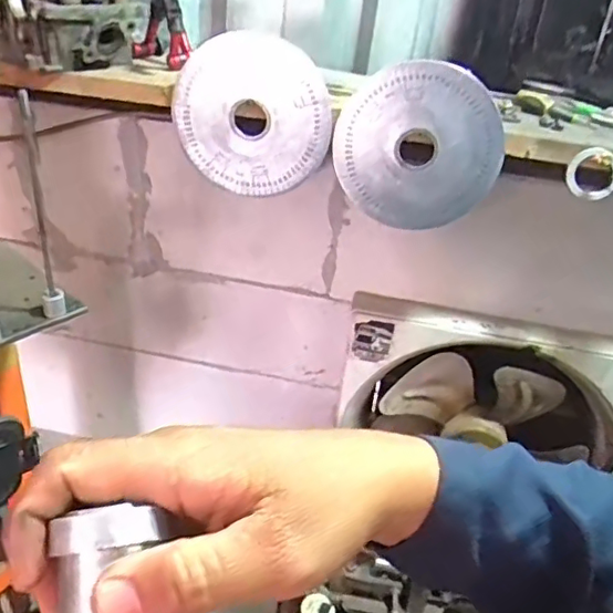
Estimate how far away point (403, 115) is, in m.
0.62
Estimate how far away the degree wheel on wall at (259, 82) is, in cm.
65.3
